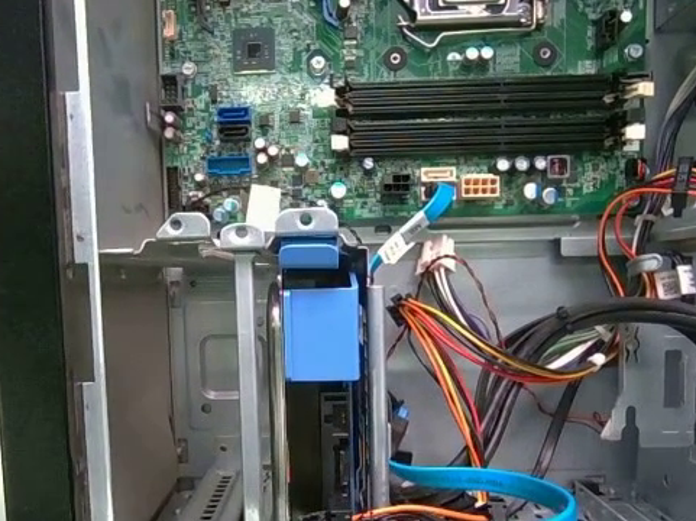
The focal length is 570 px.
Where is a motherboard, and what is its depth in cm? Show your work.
Location: (348, 90)
Edge pixels: (161, 97), (644, 97)
Size in pixels = 644 - 161 = 483 px
True size: about 24.0 cm
Distance = focal length * true size / size in pixels = 570 * 24.0 / 483 = 28.3 cm
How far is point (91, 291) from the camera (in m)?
0.15
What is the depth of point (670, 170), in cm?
26.6
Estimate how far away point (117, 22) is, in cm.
24.6
